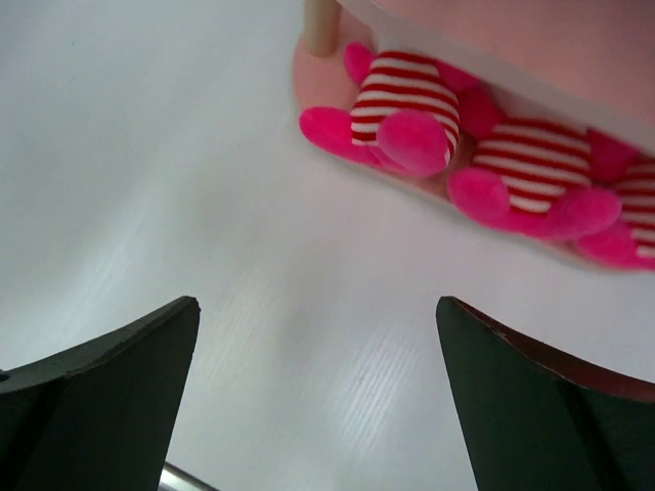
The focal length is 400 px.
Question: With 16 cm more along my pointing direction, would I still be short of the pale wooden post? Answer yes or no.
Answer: Yes.

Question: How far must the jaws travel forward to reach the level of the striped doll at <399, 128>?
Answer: 14.9 cm.

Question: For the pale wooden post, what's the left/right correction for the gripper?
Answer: 0.5 cm to the left.

